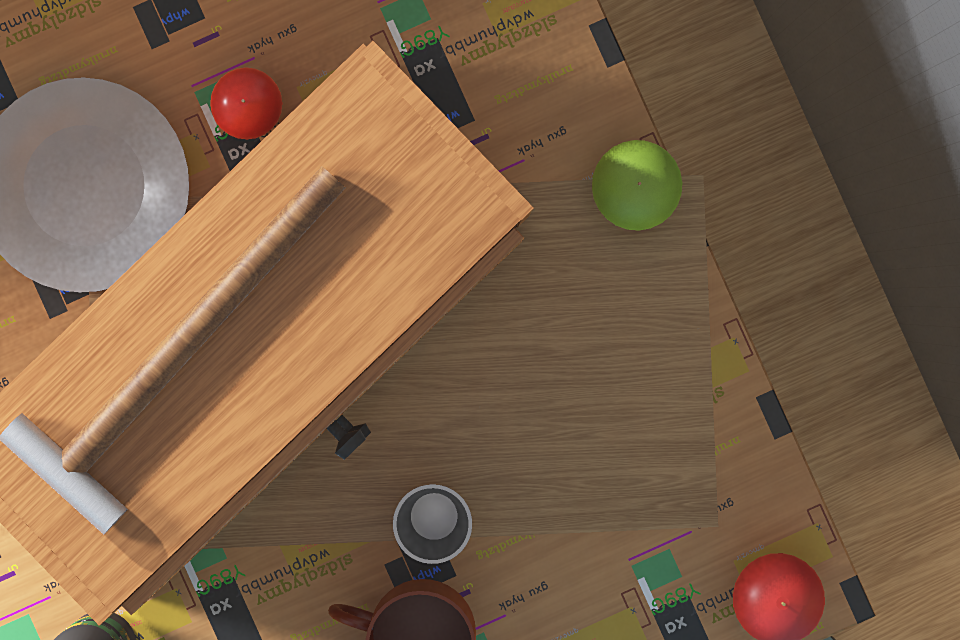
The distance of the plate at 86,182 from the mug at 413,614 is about 0.5 m.
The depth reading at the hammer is 2.4 m.
